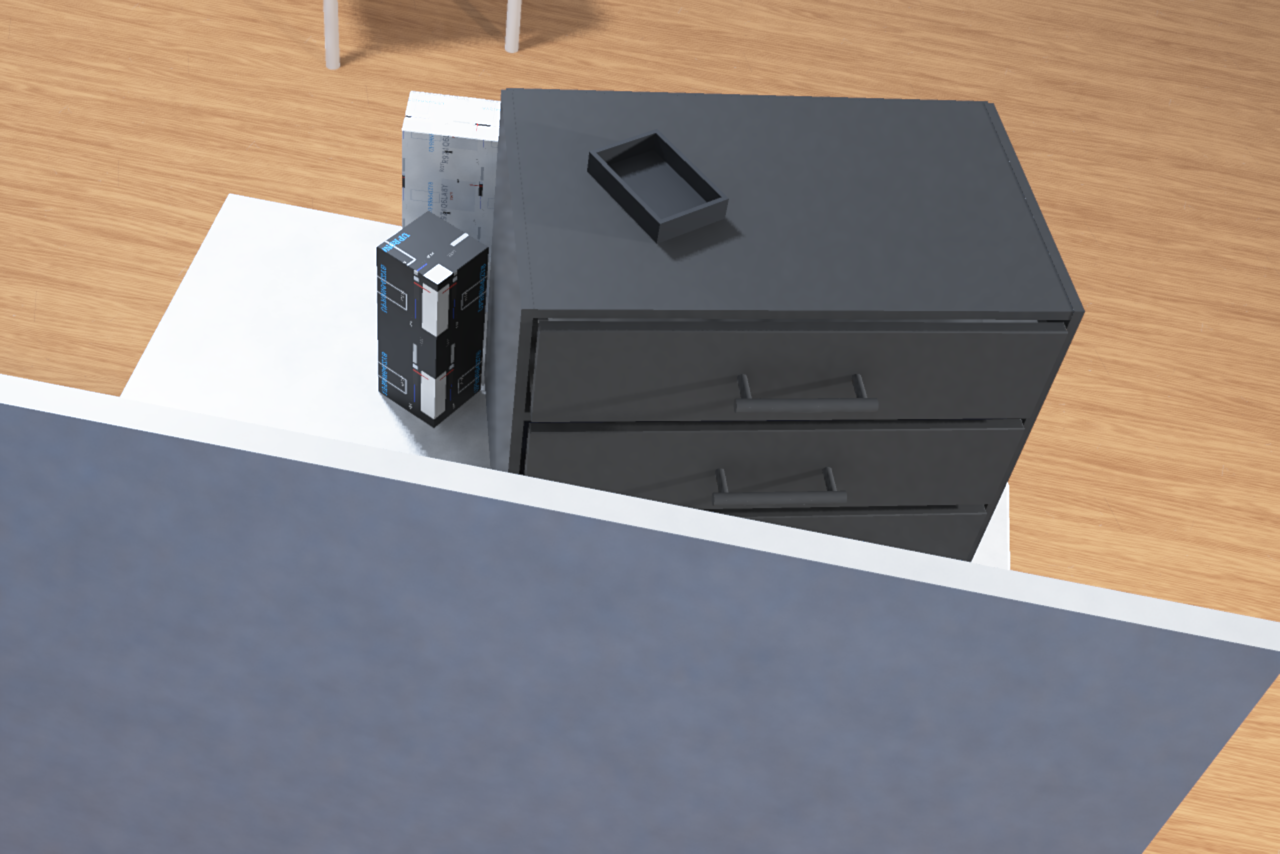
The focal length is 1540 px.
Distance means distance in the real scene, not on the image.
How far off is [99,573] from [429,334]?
1.701 ft

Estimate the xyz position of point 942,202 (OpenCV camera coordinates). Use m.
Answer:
(0.252, -0.187, 1.283)

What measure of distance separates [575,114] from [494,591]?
53.7 cm

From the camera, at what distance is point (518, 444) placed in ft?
4.103

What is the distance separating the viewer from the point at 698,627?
0.905 m

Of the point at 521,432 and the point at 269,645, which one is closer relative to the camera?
the point at 269,645

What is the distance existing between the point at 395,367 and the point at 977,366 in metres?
0.573

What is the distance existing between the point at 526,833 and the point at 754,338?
405 millimetres

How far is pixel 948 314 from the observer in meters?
1.196

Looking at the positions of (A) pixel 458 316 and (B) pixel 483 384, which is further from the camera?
(B) pixel 483 384

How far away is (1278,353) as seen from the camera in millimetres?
2900

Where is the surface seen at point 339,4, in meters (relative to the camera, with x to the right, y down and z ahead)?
(-0.646, -0.909, 3.308)

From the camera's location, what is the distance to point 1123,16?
3.651m

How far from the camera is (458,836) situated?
1.140 meters

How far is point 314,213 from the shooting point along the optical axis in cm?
170.8

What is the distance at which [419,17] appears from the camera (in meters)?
3.310
